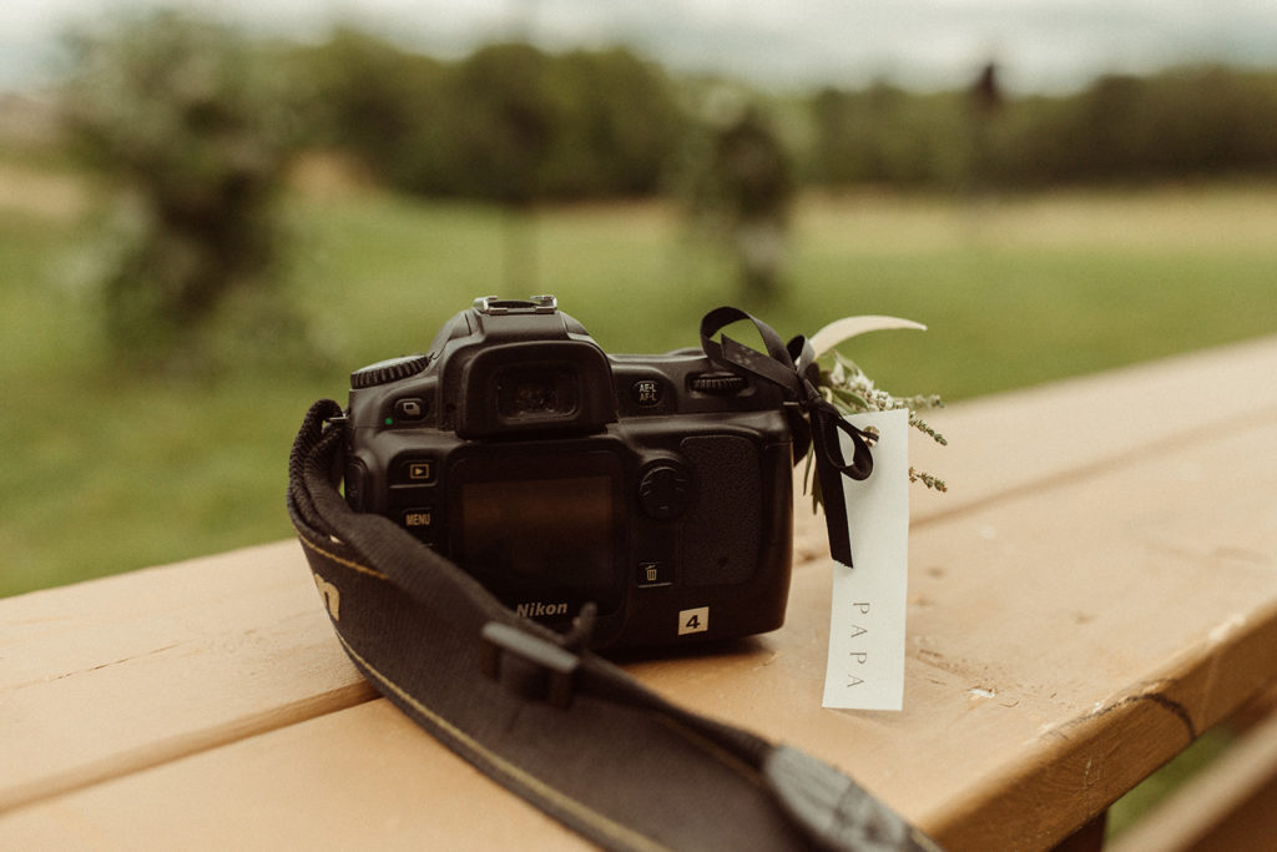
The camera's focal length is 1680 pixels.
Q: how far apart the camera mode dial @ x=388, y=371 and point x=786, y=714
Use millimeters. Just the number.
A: 153
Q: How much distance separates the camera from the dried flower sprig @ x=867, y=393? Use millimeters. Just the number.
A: 539
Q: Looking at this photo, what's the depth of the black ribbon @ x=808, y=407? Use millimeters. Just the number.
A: 517
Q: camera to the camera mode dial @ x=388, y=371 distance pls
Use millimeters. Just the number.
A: 489
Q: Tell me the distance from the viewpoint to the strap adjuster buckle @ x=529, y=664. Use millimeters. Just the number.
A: 454
